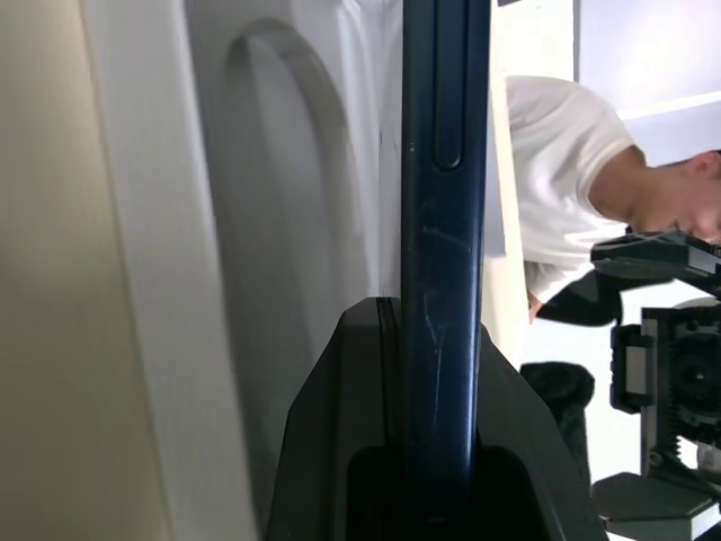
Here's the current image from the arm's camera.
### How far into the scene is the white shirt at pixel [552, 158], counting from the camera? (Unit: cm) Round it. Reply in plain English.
The depth of the white shirt at pixel [552, 158] is 82cm.

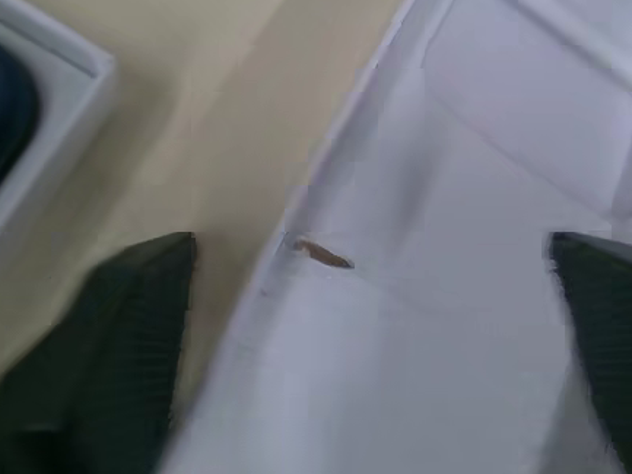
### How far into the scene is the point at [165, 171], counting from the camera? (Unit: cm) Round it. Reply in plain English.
The depth of the point at [165, 171] is 11cm.

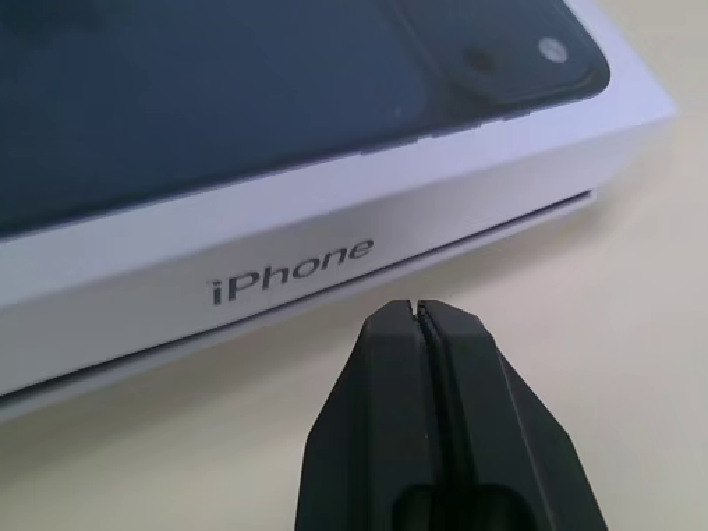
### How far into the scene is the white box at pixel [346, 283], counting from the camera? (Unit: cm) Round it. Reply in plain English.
The depth of the white box at pixel [346, 283] is 13cm.

